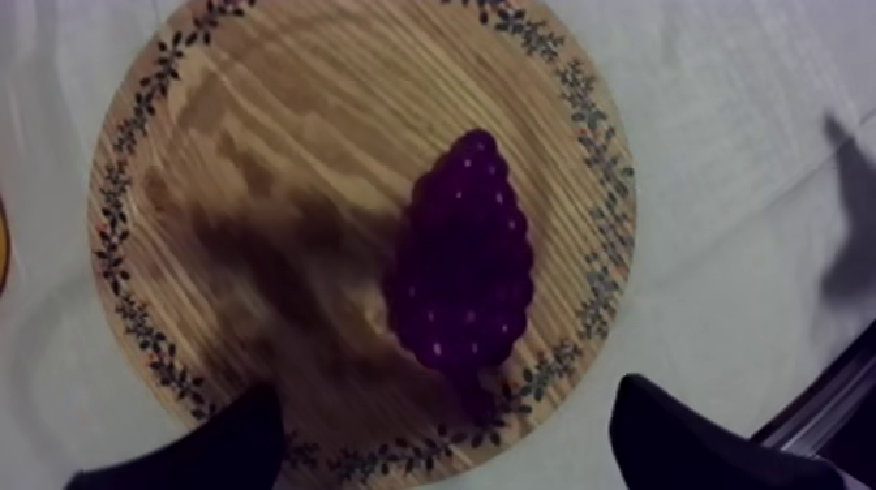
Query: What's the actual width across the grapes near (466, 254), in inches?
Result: about 3.1 inches
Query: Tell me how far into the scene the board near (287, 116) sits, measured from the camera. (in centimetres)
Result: about 27.5 centimetres
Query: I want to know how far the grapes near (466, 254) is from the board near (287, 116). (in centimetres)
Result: about 12.9 centimetres
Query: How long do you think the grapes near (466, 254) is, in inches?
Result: about 4.9 inches
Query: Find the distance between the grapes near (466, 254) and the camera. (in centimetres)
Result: about 27.3 centimetres
